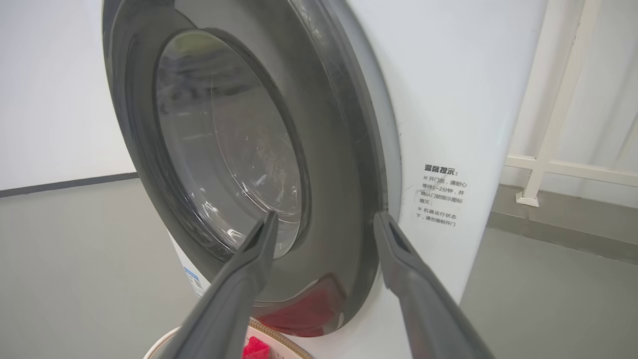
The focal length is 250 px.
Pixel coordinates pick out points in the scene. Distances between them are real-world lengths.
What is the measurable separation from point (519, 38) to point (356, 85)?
82mm

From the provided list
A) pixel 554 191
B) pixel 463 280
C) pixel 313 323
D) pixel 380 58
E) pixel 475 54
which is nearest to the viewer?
pixel 475 54

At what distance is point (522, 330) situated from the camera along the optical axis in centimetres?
49.3

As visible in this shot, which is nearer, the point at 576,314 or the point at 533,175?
the point at 576,314

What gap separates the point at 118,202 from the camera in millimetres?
1157

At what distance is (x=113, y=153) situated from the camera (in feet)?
4.379

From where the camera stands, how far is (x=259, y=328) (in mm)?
407

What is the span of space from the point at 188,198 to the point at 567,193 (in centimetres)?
110.9

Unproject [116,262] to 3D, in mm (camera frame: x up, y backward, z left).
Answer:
(-272, -777, 663)

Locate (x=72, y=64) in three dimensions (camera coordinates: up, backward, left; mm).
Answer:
(562, -1117, 1202)

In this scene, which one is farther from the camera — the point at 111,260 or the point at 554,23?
the point at 111,260

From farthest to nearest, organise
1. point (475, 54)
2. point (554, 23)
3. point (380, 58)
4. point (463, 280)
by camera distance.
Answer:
point (554, 23) > point (463, 280) > point (380, 58) > point (475, 54)

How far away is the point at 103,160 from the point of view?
4.389 ft

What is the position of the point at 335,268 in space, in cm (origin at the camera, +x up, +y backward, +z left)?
(-7.2, -19.6, -1.4)

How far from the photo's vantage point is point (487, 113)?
13.4 centimetres

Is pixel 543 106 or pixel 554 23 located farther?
pixel 543 106

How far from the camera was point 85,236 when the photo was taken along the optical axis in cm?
91.6

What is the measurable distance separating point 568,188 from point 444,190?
947 millimetres

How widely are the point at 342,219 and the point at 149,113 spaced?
32.8cm

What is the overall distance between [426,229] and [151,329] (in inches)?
27.18

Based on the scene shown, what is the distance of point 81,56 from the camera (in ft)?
3.652

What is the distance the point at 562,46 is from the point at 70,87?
197.7cm

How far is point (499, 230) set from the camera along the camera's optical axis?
0.756m
